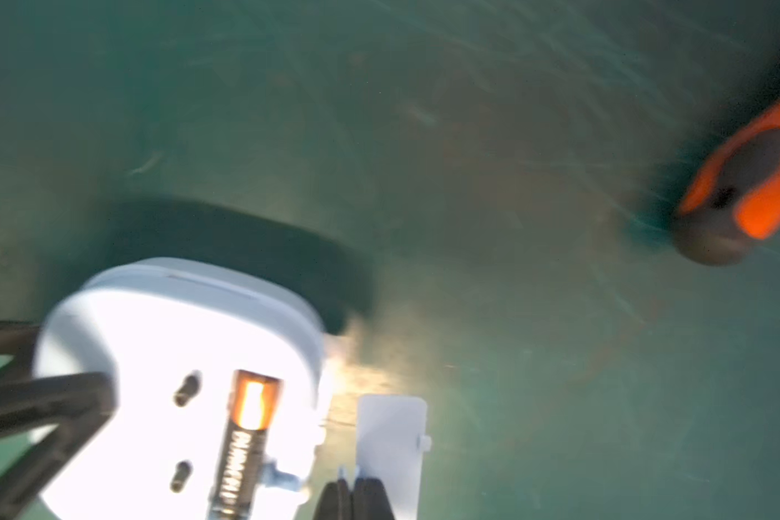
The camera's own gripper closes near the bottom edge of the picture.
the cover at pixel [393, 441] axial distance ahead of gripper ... 0.7cm.
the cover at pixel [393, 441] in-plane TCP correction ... Right by 0.9cm, up by 1.5cm.
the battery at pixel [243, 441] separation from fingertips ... 4.2cm.
